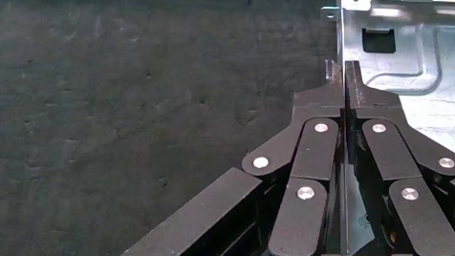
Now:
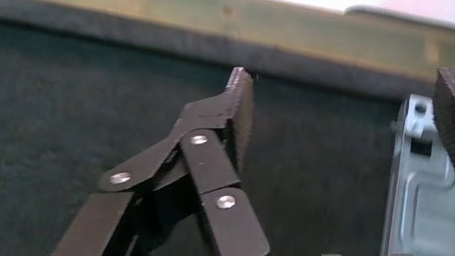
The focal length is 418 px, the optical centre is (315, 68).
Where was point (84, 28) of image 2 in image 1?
out of view
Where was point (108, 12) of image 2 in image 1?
out of view
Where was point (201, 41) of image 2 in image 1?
out of view
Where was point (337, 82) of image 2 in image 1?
out of view
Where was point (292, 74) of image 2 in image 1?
out of view
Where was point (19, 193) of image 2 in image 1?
out of view
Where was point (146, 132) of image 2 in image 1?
out of view
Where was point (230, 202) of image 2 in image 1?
on the gripper
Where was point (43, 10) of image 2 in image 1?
out of view
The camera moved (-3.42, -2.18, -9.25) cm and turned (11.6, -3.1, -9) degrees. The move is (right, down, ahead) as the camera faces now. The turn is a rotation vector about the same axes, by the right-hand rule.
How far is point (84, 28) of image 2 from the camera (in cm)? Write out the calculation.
Match in image 1: out of view, so can't triangulate
Depth by eye ≈ 27.9 cm
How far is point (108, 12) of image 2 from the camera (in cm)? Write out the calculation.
Match in image 1: out of view, so can't triangulate
Depth by eye ≈ 28.7 cm
